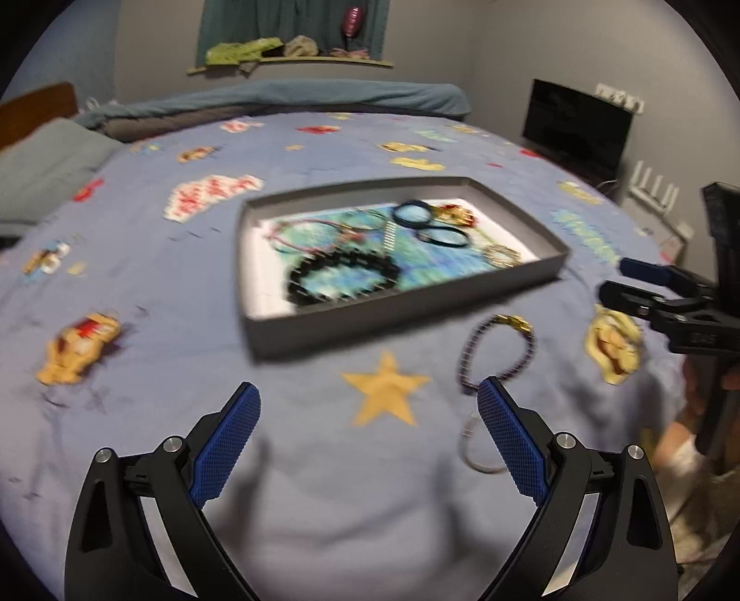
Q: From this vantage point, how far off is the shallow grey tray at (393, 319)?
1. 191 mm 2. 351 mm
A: 1
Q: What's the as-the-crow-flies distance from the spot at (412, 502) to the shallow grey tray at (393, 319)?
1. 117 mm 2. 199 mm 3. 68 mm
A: 1
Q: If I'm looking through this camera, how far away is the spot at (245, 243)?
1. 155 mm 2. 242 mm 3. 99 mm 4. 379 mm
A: 2
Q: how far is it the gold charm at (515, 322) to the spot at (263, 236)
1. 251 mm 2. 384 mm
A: 1
